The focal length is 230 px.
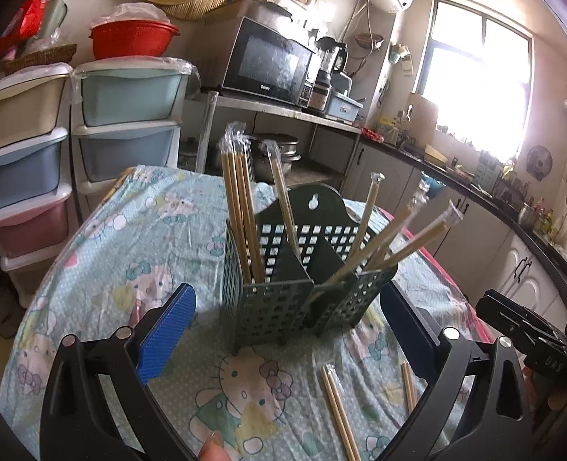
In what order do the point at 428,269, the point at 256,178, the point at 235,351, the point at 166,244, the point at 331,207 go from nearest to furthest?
the point at 235,351
the point at 331,207
the point at 166,244
the point at 428,269
the point at 256,178

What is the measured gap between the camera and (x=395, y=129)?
1.489 m

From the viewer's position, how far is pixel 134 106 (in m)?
0.433

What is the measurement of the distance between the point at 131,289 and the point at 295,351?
8.28 inches

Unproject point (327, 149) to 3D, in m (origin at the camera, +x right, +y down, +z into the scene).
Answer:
(0.331, -0.602, 1.598)

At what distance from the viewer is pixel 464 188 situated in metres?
1.068

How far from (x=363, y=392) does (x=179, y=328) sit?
0.219 metres

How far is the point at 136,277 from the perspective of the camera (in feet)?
0.812

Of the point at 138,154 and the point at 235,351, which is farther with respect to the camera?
the point at 138,154

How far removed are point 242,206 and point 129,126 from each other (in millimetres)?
503

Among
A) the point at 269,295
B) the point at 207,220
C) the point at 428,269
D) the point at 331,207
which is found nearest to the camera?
the point at 269,295

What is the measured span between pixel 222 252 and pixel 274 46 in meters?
0.720

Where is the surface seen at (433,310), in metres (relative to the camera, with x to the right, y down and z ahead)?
(0.266, 0.144, 0.322)

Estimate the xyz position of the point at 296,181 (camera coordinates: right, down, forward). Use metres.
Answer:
(0.068, -0.255, 1.157)

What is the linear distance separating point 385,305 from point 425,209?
1479 mm

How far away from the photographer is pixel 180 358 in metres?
0.183

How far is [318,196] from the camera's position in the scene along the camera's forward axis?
0.749 feet

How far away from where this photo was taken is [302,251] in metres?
0.261

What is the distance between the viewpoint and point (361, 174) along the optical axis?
1.511 m

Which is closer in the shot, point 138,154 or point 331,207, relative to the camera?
point 331,207

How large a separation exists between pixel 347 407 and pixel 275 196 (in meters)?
0.485

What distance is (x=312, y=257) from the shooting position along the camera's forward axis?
10.55 inches

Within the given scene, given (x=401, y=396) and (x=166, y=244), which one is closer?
(x=401, y=396)
